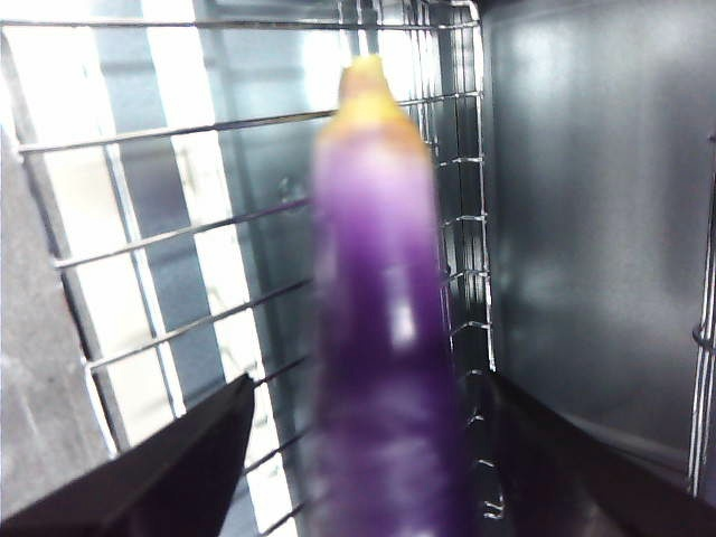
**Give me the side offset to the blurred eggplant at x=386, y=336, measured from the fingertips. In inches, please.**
Roughly 0.2 inches to the right.

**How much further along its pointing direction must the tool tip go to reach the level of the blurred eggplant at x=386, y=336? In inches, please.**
0.8 inches from the fingertips.

